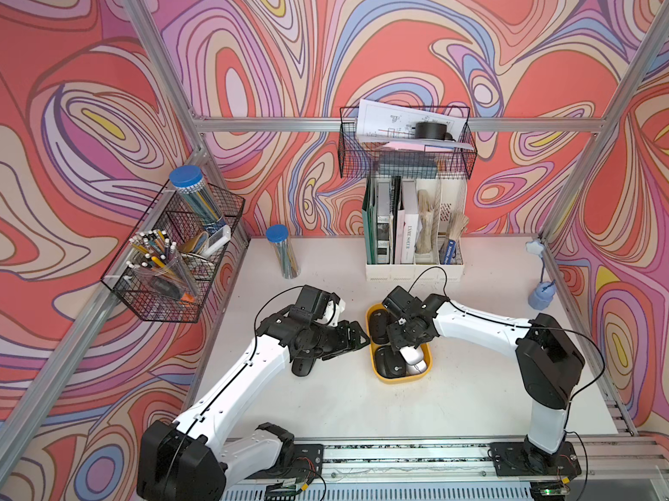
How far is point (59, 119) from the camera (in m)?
0.550
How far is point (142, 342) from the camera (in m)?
0.743
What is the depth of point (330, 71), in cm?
83.4
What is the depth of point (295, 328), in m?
0.559
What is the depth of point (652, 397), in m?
0.777
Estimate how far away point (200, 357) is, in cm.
96.8
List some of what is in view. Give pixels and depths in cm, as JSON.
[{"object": "blue lid tube in basket", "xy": [188, 181], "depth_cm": 70.6}, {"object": "clear pen holder cup", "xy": [152, 253], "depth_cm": 61.2}, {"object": "white papers in basket", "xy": [375, 120], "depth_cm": 86.9}, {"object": "black tape roll", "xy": [424, 130], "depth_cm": 84.0}, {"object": "green folder", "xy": [370, 211], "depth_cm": 88.3}]
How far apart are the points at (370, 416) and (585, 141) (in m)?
1.031
